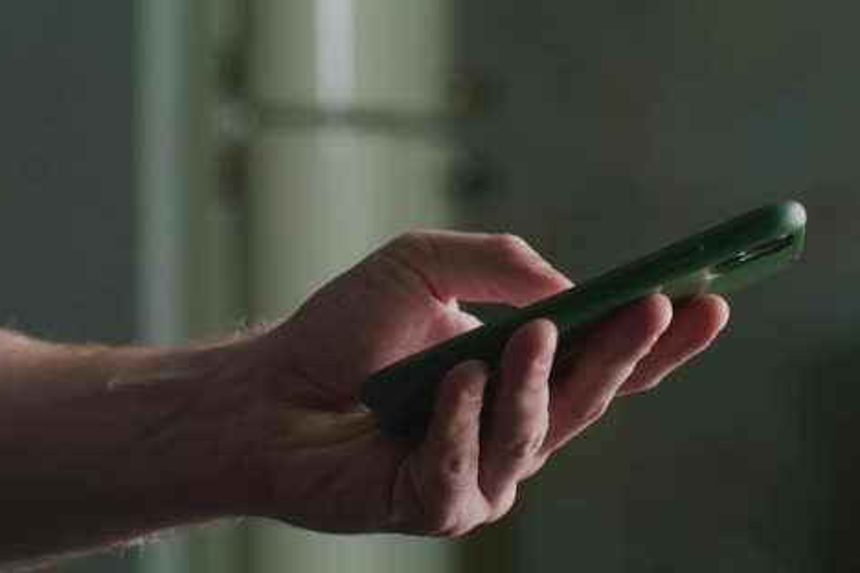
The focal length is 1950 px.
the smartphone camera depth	597 mm
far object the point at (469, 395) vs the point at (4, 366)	The point at (4, 366)
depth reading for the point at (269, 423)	709 mm
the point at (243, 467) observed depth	706 mm
